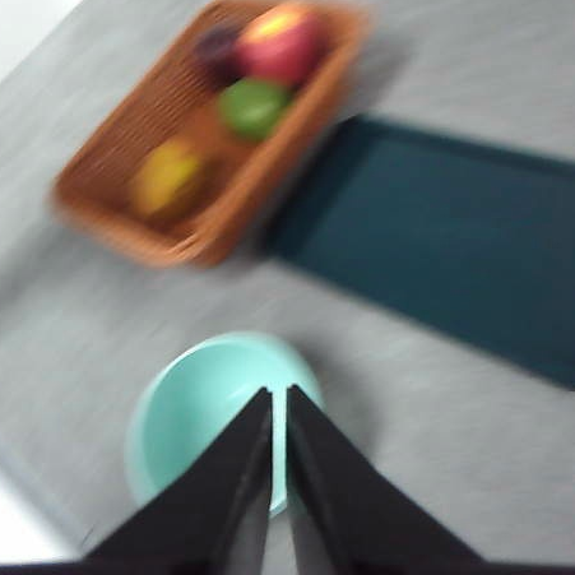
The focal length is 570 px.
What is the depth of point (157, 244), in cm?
43.7
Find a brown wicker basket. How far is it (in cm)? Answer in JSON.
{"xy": [171, 102], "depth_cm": 57.1}
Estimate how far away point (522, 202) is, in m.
0.415
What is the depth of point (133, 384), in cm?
45.2
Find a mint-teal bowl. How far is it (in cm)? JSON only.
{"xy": [205, 386], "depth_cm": 39.9}
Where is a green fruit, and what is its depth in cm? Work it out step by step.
Pixel: (254, 103)
Edge pixels: (236, 131), (265, 81)
Size in the image = sqrt((265 - 236)^2 + (131 - 81)^2) = 58 px
Physical size ≈ 4.8 cm
Distance from the camera = focal length * physical size / size in the image = 570 * 4.8 / 58 = 47.2 cm
